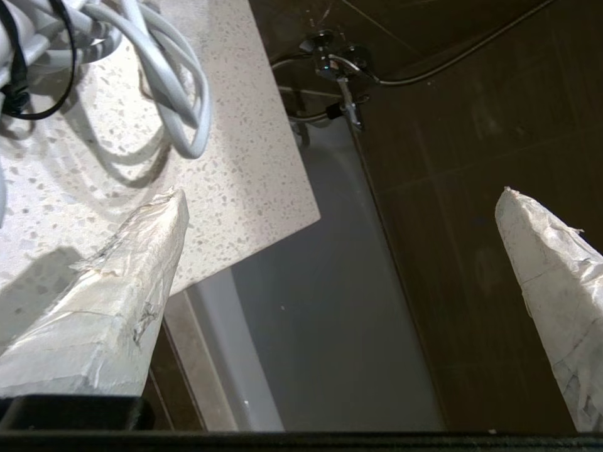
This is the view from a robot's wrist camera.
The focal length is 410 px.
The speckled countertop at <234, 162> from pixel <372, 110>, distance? approx 0.978 metres
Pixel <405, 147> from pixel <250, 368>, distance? approx 0.819 metres
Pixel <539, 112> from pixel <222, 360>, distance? approx 0.957 metres
